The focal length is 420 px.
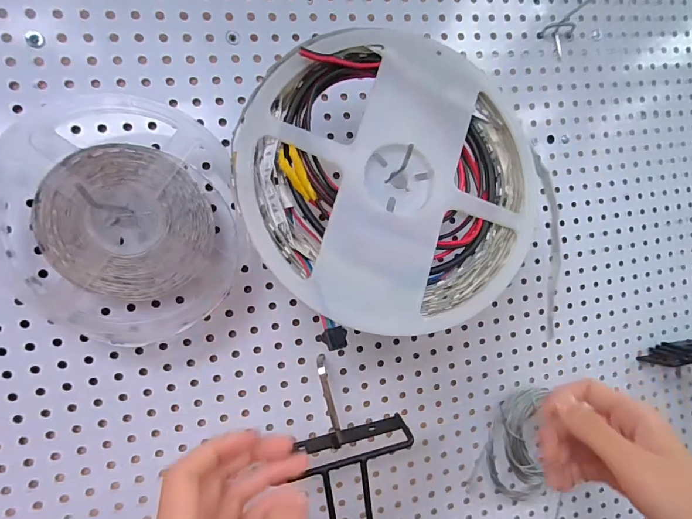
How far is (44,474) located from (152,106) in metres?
0.27

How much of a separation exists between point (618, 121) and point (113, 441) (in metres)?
0.52

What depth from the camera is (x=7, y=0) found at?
305 millimetres

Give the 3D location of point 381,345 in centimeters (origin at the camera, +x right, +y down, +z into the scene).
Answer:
(3.1, 7.3, 35.1)

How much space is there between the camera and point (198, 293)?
322 mm

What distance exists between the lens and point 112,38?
1.037 ft

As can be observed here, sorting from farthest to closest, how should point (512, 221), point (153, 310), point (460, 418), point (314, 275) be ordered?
point (460, 418) > point (153, 310) > point (512, 221) > point (314, 275)

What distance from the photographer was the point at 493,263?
0.889 ft

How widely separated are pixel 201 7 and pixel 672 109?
451mm

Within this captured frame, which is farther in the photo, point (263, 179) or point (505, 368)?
point (505, 368)

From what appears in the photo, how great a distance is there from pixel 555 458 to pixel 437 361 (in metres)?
0.12

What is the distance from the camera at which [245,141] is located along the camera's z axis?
251mm

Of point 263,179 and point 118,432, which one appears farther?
point 118,432

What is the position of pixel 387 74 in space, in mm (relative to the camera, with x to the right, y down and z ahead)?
(28, -121, 273)

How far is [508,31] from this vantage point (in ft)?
1.20

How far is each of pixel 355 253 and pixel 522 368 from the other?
0.744 feet

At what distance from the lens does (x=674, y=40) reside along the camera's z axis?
0.39 meters

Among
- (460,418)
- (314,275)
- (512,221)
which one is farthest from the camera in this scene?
(460,418)

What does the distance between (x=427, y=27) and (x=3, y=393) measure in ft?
1.39

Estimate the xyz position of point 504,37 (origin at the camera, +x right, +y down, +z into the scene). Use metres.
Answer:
(0.145, -0.202, 0.366)

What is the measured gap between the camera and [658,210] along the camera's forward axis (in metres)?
0.40

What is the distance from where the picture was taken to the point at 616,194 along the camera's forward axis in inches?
15.27

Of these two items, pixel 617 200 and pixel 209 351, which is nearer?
pixel 209 351
